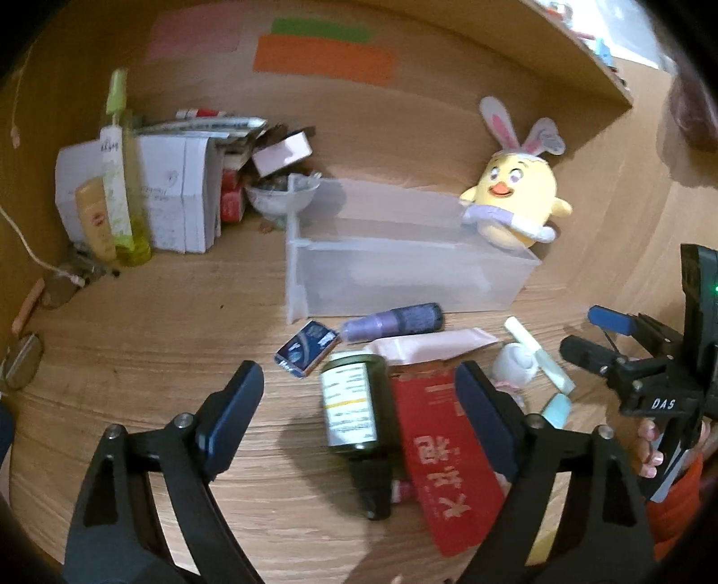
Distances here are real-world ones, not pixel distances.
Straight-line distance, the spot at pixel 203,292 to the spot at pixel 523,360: 29.5 cm.
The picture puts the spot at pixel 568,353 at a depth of 14.4 cm.
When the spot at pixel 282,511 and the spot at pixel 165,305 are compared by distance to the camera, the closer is the spot at pixel 282,511.
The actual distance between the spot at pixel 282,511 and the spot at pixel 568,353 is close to 20.3 cm.
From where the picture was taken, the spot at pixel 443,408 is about 15.7 cm away.
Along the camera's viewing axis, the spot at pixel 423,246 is 20.5 cm out.
